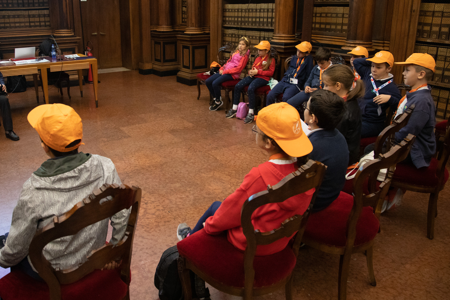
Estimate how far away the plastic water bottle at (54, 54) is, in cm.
582.8
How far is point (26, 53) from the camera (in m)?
5.785
